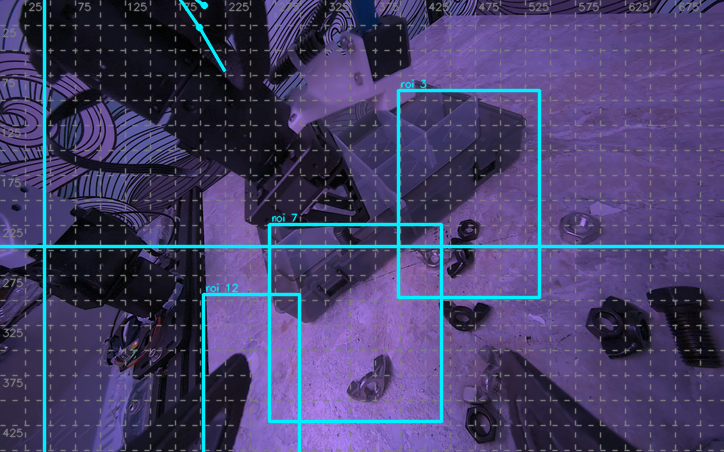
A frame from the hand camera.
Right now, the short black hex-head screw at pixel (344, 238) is 0.177 metres from the gripper tips.
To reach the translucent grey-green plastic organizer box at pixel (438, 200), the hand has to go right.
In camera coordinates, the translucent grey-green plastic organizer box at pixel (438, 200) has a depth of 0.256 metres.
